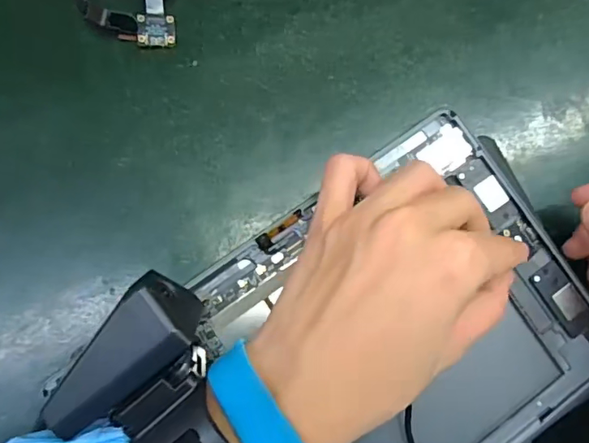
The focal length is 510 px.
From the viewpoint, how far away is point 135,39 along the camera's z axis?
0.997 feet

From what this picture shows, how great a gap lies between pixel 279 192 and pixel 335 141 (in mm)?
46

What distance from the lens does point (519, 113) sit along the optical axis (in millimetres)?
312

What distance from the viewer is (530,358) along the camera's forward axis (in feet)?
0.90

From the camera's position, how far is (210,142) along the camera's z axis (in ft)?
0.99

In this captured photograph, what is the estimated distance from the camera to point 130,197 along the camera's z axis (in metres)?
0.30

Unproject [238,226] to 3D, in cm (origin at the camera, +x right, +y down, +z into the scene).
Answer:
(-3.1, 0.3, 29.2)

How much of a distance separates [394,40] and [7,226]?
252 mm

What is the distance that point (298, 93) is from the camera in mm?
309

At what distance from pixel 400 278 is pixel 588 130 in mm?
198

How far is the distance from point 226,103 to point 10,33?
0.13m

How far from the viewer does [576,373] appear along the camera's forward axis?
270 millimetres

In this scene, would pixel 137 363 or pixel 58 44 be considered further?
pixel 58 44

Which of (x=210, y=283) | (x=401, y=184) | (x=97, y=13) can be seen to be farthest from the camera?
(x=97, y=13)

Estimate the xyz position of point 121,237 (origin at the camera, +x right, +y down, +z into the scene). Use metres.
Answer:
(-0.097, 0.009, 0.295)

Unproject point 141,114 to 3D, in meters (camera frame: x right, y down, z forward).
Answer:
(-0.088, -0.062, 0.302)

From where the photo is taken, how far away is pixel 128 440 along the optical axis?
0.675 ft

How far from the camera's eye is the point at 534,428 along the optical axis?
0.26 m

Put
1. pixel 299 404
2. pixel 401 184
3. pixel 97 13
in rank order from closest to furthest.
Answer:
pixel 299 404, pixel 401 184, pixel 97 13

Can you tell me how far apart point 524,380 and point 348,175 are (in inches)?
5.91

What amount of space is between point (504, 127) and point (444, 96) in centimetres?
4.2

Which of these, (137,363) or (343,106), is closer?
(137,363)

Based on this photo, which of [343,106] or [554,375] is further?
[343,106]
